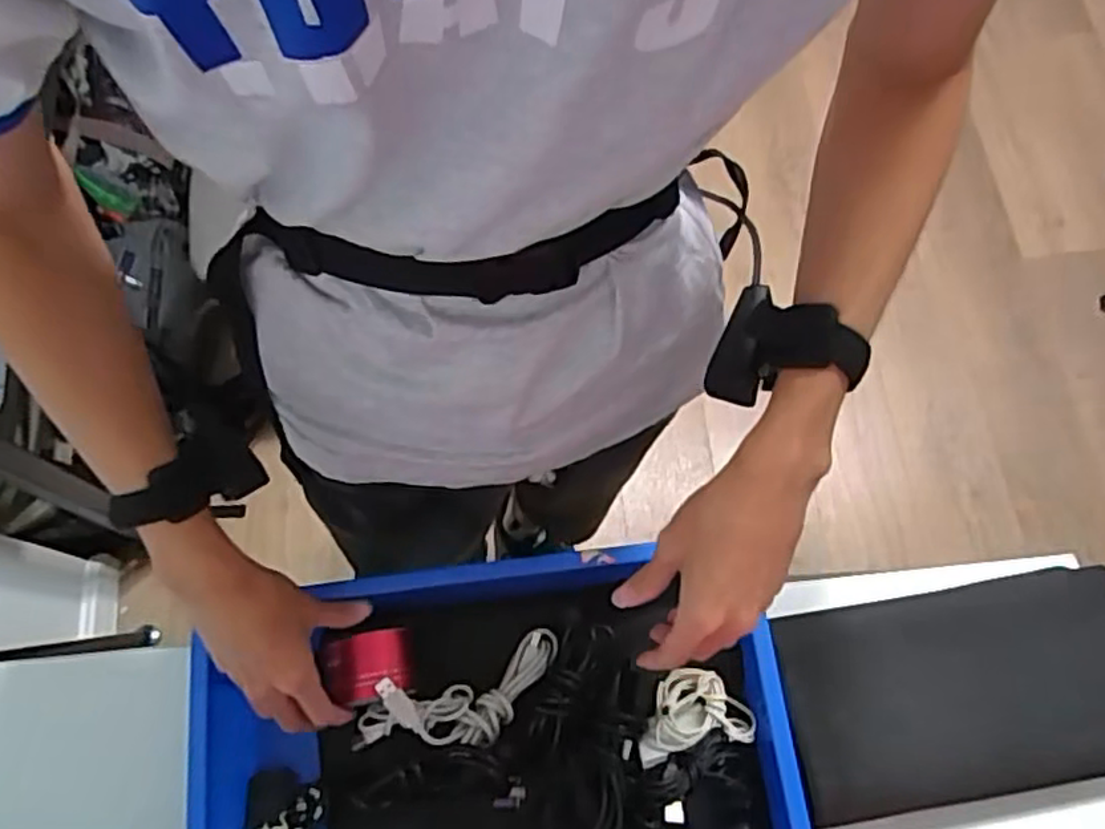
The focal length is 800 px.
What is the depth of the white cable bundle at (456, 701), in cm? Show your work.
Edges: (358, 723), (555, 659)
Physical size ≈ 16.1 cm
Apparent size = sqrt((555 - 358)^2 + (723 - 659)^2) = 207 px
Depth = focal length * physical size / apparent size = 800 * 16.1 / 207 = 62.2 cm
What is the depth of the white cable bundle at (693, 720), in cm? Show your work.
Edges: (640, 738), (754, 738)
Physical size ≈ 8.8 cm
Apparent size = 754 - 640 = 114 px
Depth = focal length * physical size / apparent size = 800 * 8.8 / 114 = 61.8 cm
